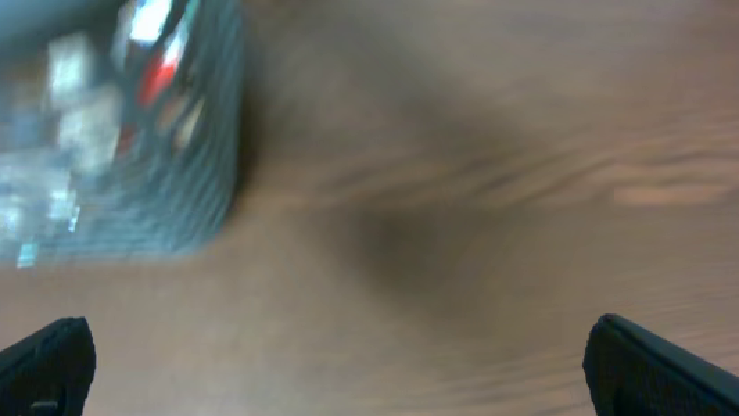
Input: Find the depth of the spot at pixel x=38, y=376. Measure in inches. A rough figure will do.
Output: 3 inches
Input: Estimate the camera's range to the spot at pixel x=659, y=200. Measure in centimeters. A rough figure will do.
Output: 40 centimeters
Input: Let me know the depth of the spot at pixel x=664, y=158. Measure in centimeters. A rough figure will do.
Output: 42 centimeters
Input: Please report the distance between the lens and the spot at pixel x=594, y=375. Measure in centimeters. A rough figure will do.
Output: 9 centimeters
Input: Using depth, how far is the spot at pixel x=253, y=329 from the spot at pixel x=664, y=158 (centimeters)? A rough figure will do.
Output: 39 centimeters
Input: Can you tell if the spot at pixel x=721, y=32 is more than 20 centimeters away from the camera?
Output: yep
